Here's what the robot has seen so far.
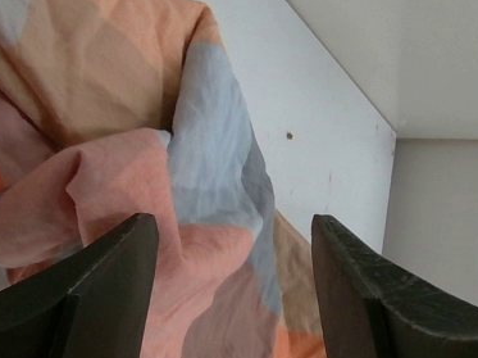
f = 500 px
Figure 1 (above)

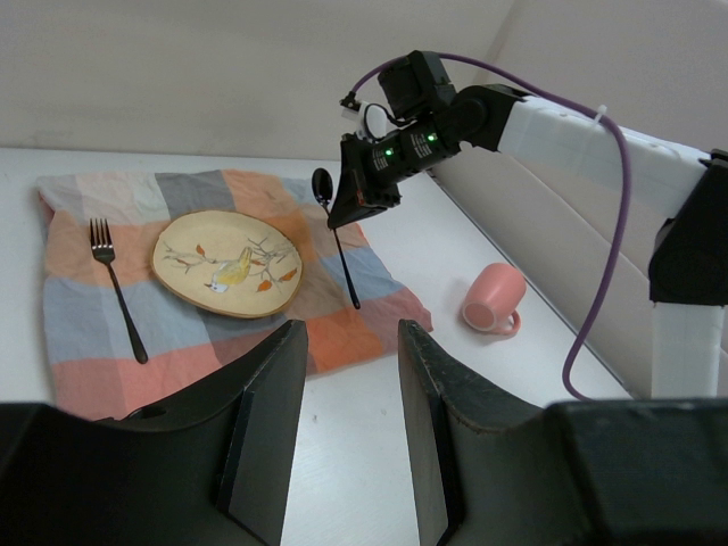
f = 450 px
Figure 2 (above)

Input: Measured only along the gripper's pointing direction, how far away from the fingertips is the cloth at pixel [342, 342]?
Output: 8.6 inches
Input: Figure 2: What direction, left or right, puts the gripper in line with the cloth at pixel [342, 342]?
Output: left
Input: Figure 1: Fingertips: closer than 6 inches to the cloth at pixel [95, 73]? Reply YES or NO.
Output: YES
